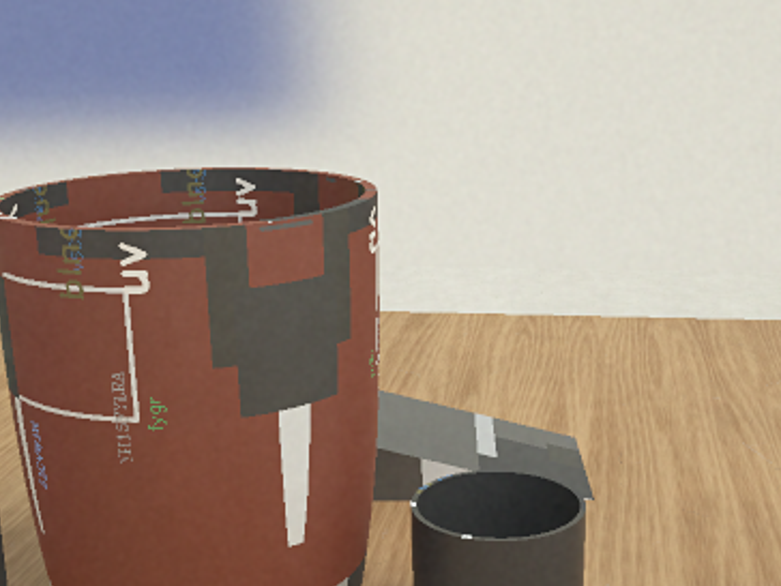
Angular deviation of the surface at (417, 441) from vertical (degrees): 75
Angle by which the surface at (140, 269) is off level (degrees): 90
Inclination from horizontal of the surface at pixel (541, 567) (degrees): 90
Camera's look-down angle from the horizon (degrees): 14
